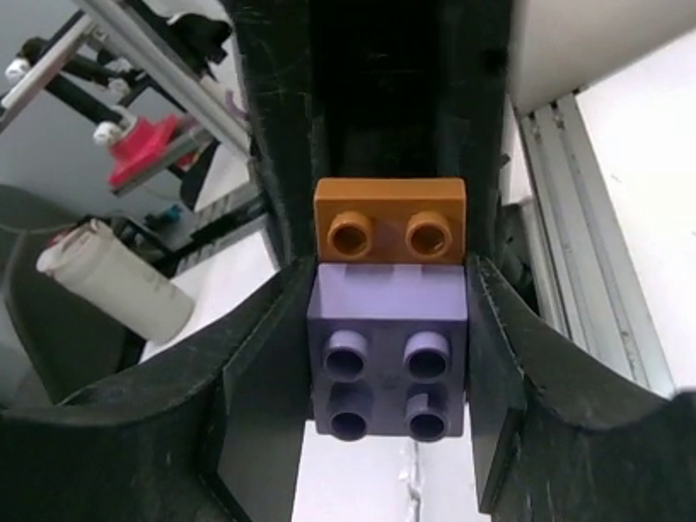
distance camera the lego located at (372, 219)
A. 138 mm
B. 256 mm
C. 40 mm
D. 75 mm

A.

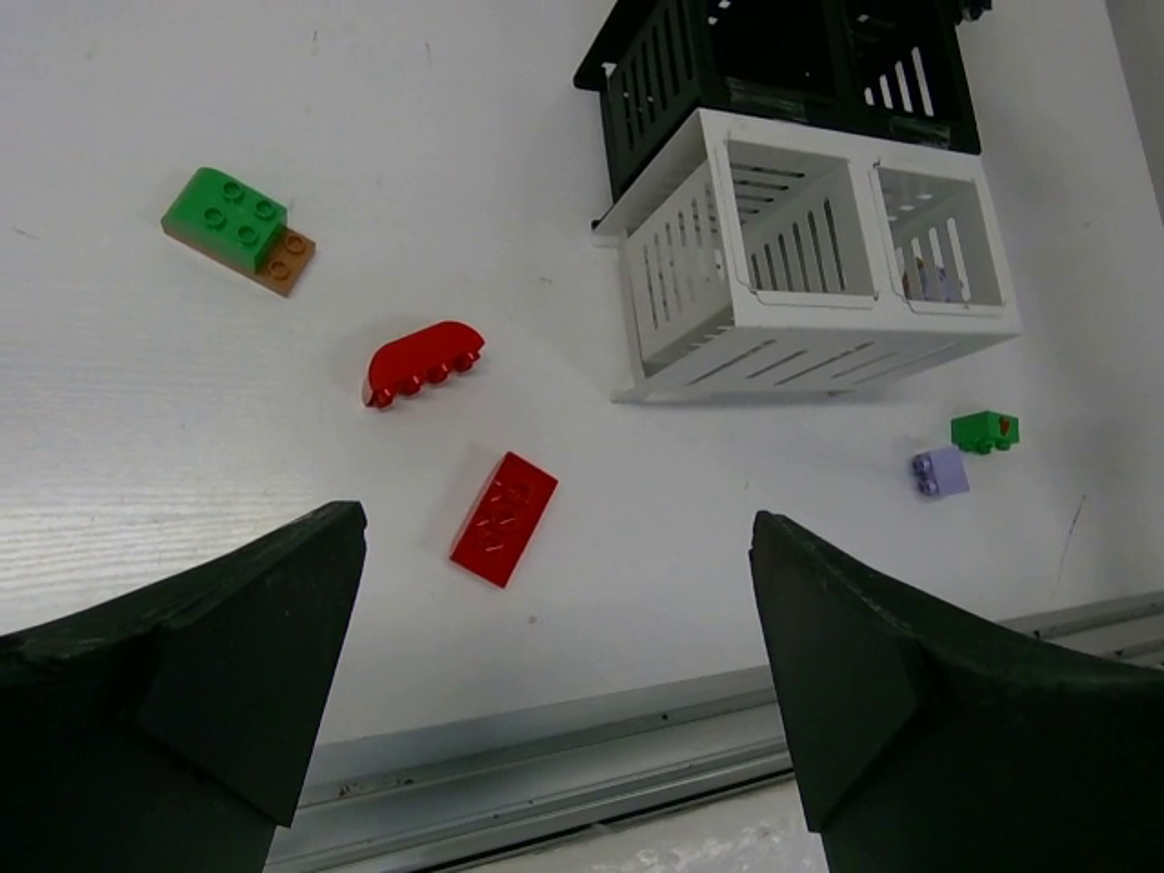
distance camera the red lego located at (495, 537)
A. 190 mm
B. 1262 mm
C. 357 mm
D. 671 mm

C.

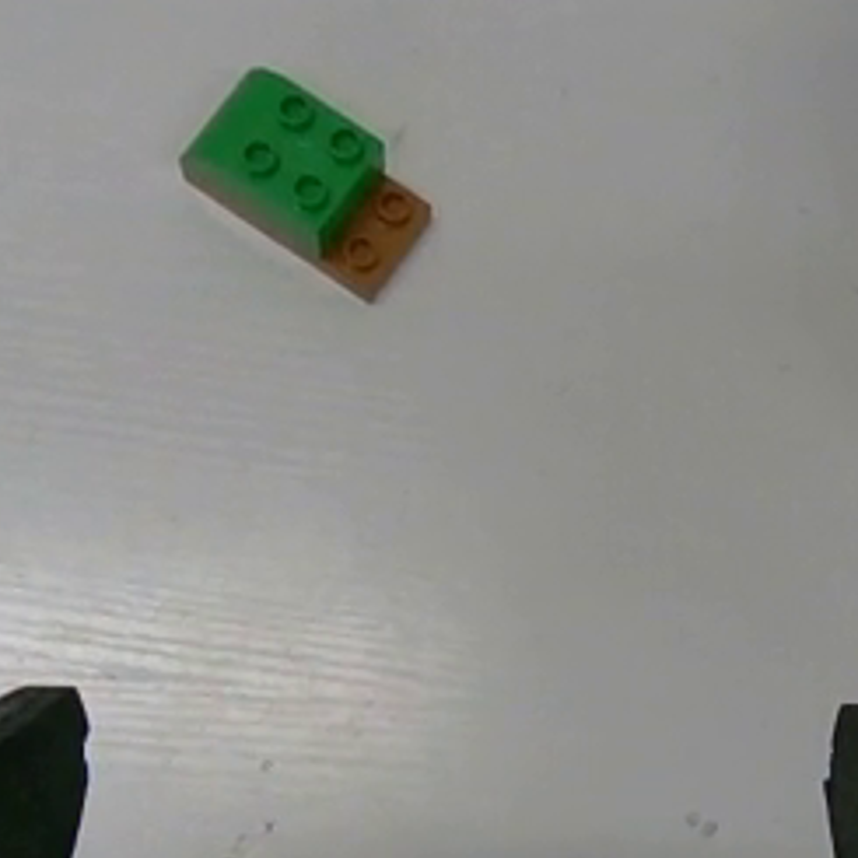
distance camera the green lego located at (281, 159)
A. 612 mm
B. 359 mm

B.

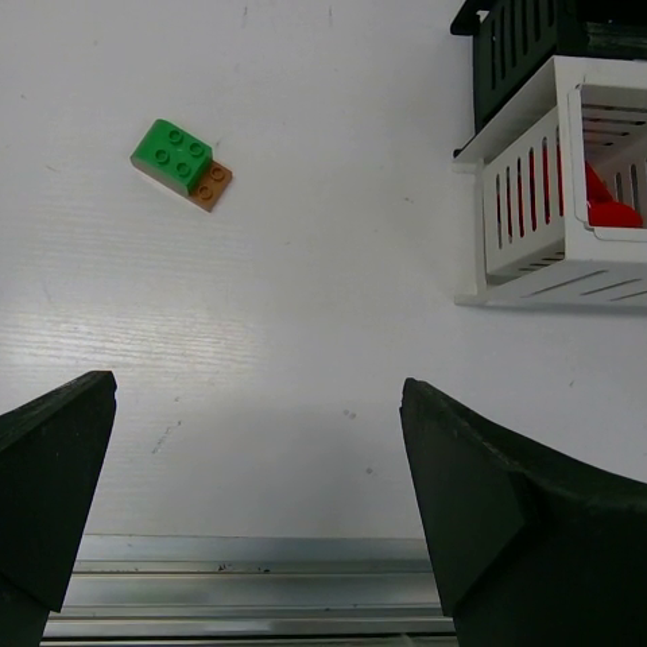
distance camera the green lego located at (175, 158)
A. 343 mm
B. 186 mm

A.

